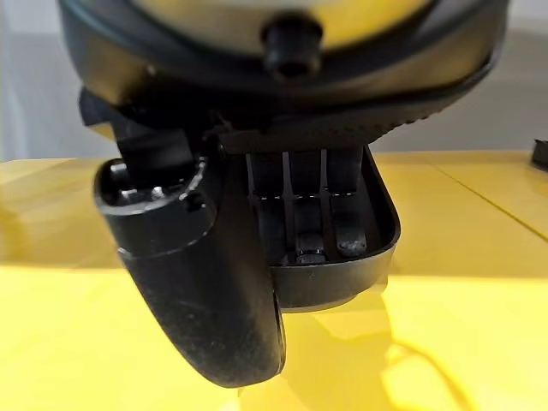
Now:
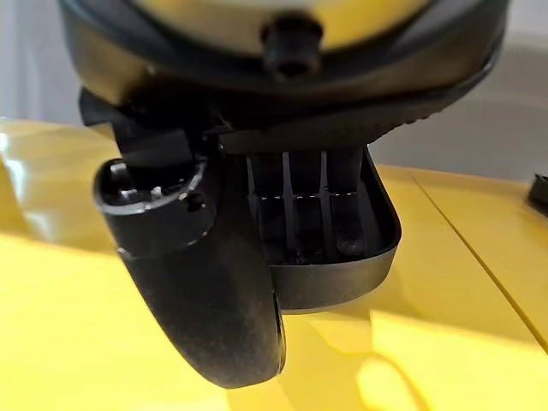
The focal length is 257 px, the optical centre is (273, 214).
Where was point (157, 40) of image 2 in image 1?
on the gripper
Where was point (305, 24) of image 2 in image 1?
on the gripper
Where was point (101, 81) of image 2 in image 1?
on the gripper
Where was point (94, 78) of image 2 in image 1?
on the gripper
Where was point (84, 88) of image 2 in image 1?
on the gripper
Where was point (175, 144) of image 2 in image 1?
on the gripper
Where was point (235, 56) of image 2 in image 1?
on the gripper
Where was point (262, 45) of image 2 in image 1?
on the gripper
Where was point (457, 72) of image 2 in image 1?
on the gripper
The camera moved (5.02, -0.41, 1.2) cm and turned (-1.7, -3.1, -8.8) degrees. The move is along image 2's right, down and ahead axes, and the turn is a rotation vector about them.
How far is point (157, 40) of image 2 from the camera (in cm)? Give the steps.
In image 1: it moves with the camera, so can't triangulate
Depth by eye ≈ 4.5 cm
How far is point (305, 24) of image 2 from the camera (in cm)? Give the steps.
In image 1: it moves with the camera, so can't triangulate
Depth by eye ≈ 4.4 cm
